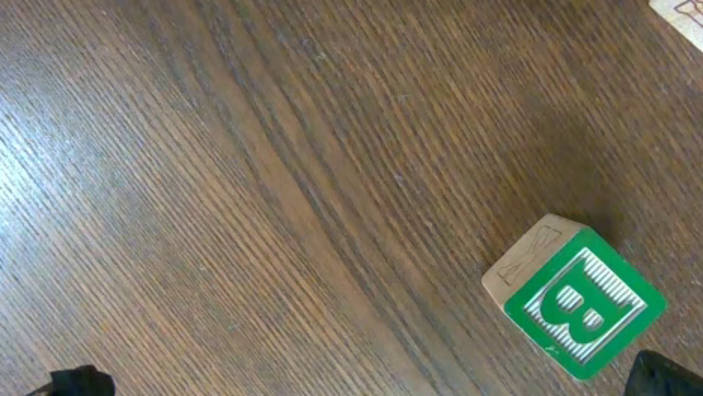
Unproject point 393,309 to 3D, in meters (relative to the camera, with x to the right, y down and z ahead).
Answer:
(0.014, 0.036, 0.159)

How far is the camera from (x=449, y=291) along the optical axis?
6.19 inches

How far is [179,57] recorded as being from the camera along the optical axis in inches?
6.21

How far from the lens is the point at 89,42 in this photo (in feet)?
0.523

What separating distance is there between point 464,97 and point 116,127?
0.112 m

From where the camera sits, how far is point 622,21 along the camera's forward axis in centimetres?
14.9

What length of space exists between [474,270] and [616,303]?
1.72 inches

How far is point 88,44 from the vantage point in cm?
15.9

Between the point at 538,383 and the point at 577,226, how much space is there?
0.200ft

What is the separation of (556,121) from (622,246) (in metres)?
0.045

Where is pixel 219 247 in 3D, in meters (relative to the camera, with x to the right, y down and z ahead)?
(-0.044, 0.016, 0.161)

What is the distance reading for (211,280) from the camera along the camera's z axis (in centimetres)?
16.2

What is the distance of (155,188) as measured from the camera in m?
0.161

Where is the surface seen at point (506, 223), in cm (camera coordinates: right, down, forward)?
(4.9, 0.8, 15.5)

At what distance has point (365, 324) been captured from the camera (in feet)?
0.523

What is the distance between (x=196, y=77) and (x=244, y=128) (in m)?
0.022

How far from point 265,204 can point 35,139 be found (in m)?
0.080

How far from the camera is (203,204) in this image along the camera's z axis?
0.526ft
